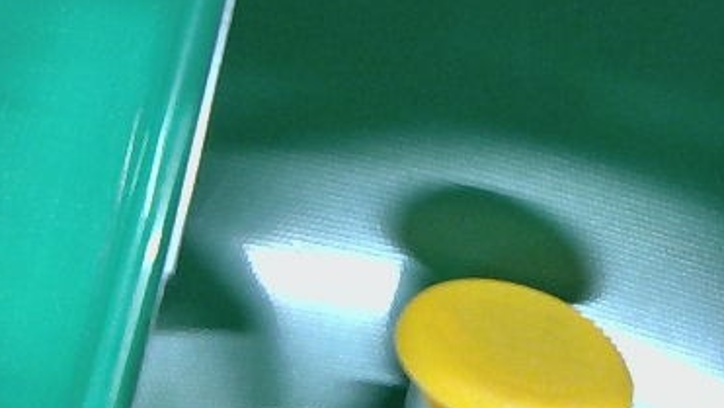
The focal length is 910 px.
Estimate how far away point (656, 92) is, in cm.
14.9
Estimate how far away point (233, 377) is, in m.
0.161
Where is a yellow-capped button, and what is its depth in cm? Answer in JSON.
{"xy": [516, 367], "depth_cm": 14.0}
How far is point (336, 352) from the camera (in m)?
0.160
